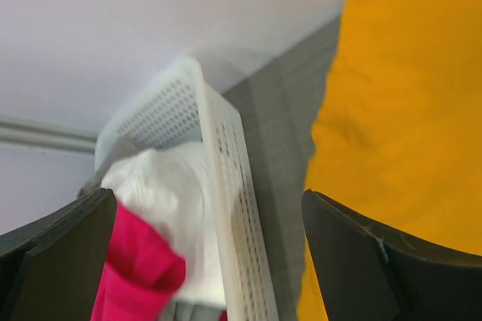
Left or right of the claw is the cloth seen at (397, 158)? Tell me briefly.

Measured against the claw, the cloth seen at (397, 158) lies right.

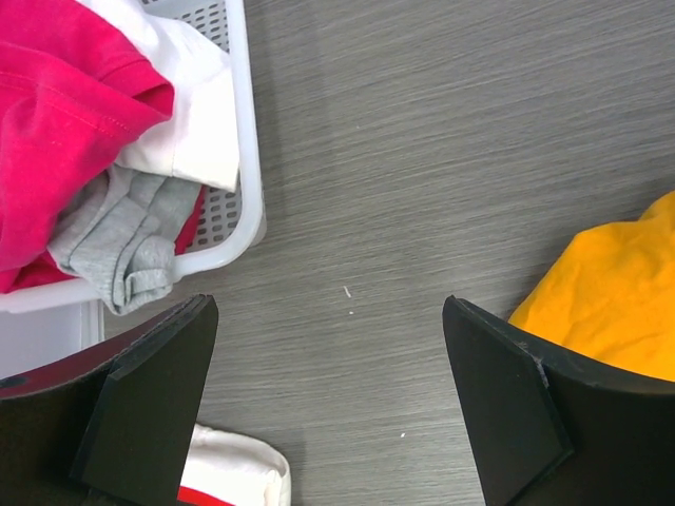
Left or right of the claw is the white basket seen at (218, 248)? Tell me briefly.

Measured against the claw, the white basket seen at (218, 248) lies left.

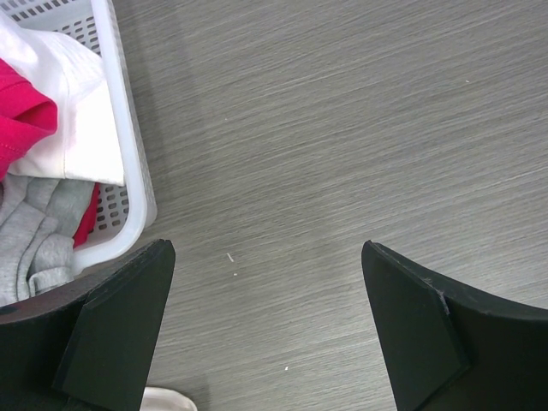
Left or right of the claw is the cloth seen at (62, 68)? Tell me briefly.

Measured against the claw, the cloth seen at (62, 68) lies left.

